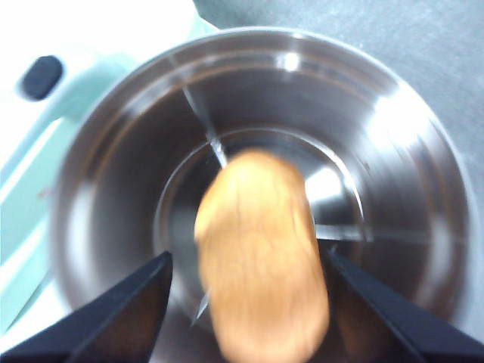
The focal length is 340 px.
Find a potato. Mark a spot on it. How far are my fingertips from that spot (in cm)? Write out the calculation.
Where the fingertips would meet: at (250, 262), depth ~ 12.3 cm
Potato: at (262, 277), depth ~ 12.4 cm
Forward = object depth - fingertip depth = 12.4 - 12.3 = 0.1 cm
Right of the fingertips ~ 0.4 cm
Down from the fingertips ~ 0.6 cm
Distance = sqrt(forward**2 + right**2 + down**2) = sqrt(0.1**2 + 0.4**2 + 0.6**2) = 0.7 cm
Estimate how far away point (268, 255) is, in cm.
12.5
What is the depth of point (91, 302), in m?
0.086
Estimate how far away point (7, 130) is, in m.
0.146
